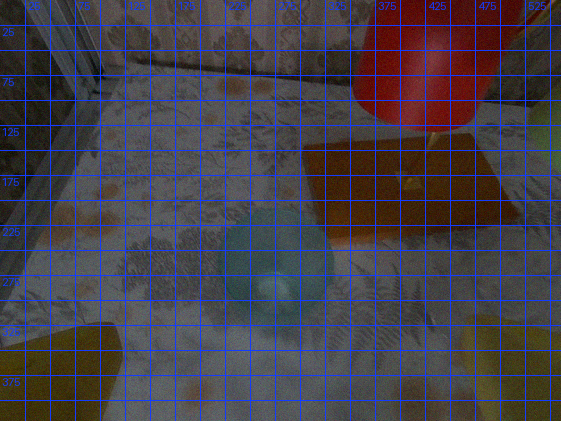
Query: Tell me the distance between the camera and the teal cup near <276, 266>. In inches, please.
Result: Around 12.3 inches
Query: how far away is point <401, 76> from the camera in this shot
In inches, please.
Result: Around 7.5 inches
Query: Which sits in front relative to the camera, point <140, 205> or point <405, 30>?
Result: Point <405, 30>
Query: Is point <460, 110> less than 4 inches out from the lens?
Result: Nope
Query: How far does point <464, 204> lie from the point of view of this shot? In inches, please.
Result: Around 14.2 inches
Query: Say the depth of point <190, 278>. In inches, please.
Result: Around 12.5 inches
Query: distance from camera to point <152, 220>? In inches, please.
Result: Around 13.6 inches
